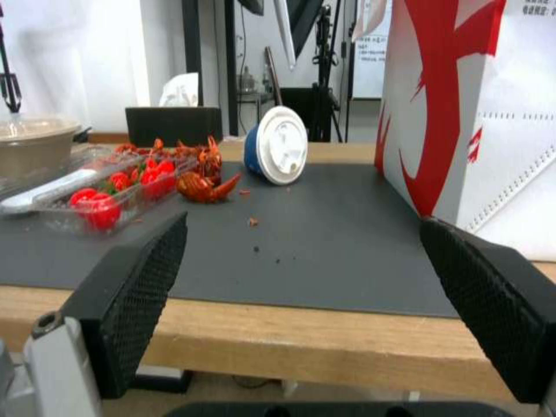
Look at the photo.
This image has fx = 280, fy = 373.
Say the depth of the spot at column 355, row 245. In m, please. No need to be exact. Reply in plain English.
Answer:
The camera is 0.28 m from the spot at column 355, row 245.
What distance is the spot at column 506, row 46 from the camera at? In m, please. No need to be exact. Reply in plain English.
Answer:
Maybe 0.21 m.
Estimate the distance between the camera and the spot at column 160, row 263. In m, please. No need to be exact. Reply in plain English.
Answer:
The depth is 0.10 m.
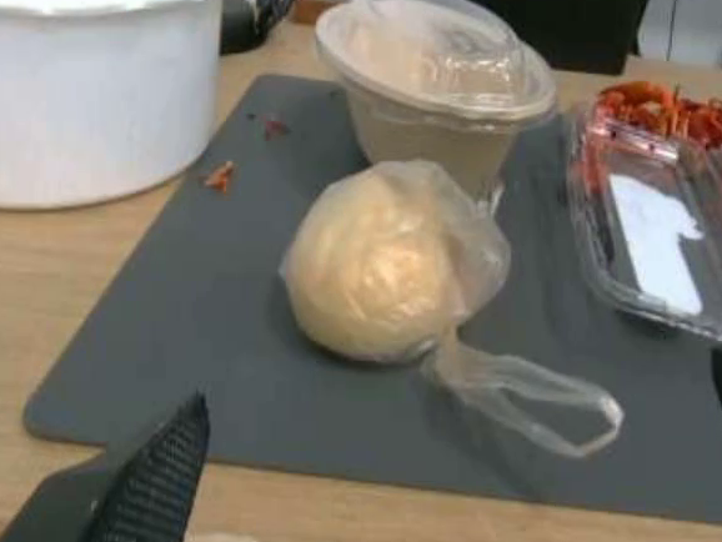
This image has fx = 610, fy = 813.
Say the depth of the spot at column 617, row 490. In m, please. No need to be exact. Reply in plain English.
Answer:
The camera is 0.22 m from the spot at column 617, row 490.
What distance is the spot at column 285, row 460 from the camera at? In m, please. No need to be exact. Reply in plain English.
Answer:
Maybe 0.23 m.
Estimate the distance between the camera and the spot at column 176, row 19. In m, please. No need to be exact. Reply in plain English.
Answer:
The depth is 0.36 m.
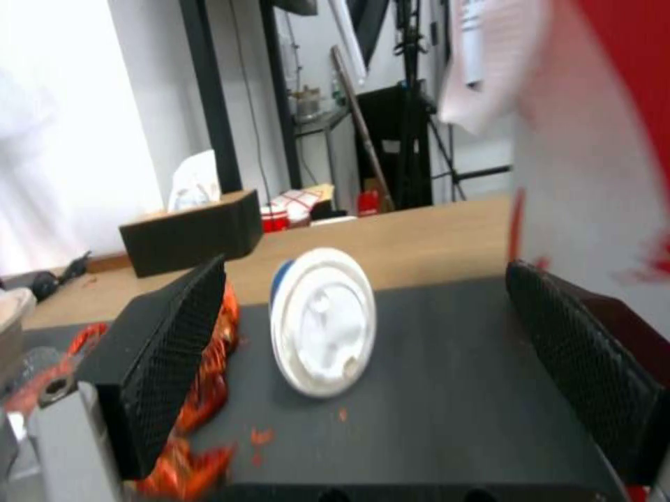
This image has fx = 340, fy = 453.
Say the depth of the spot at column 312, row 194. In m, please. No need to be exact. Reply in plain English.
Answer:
The camera is 1.27 m from the spot at column 312, row 194.
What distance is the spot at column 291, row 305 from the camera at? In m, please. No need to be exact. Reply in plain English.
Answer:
Maybe 0.27 m.
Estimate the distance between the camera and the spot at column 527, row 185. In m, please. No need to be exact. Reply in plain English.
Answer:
The depth is 0.23 m.
